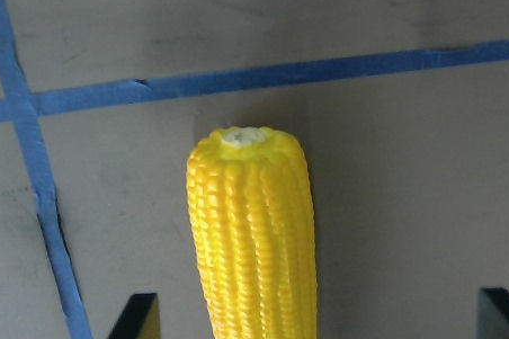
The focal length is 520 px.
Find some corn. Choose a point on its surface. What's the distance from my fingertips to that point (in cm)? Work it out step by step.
Where the fingertips would meet: pixel (313, 302), depth ~ 16.0 cm
Corn: pixel (249, 186), depth ~ 19.9 cm
Ahead = object depth - fingertip depth = 19.9 - 16.0 = 3.9 cm
Right of the fingertips ~ -2.2 cm
Down from the fingertips ~ -3.0 cm
Straight-line distance = sqrt(ahead**2 + right**2 + down**2) = sqrt(3.9**2 + (-2.2)**2 + (-3.0)**2) = 5.4 cm
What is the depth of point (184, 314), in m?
0.269
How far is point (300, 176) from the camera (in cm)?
21.3
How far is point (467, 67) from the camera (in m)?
0.239
